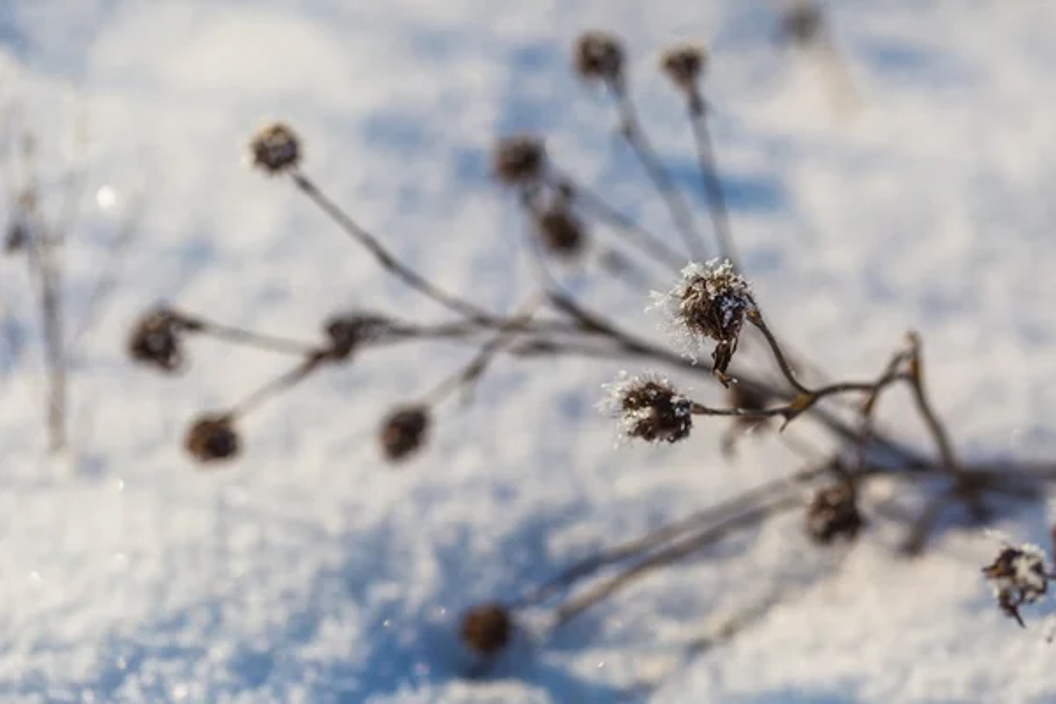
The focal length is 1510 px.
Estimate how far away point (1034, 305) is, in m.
0.362
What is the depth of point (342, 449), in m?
0.325
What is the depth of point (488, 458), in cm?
32.8
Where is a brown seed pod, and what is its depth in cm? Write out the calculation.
Position in the image: (708, 310)
Opposite edges: (703, 264), (720, 377)
Size in the image = sqrt((720 - 703)**2 + (377 - 264)**2) = 114 px
Physical size ~ 1.6 cm
Depth = focal length * physical size / size in the image = 1510 * 1.6 / 114 = 21.2 cm
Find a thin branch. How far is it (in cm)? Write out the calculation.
Position in the image: (671, 557)
Opposite edges: (555, 615), (798, 497)
Size in the image = sqrt((798 - 555)**2 + (615 - 497)**2) = 270 px
Physical size ~ 5.2 cm
Depth = focal length * physical size / size in the image = 1510 * 5.2 / 270 = 29.1 cm
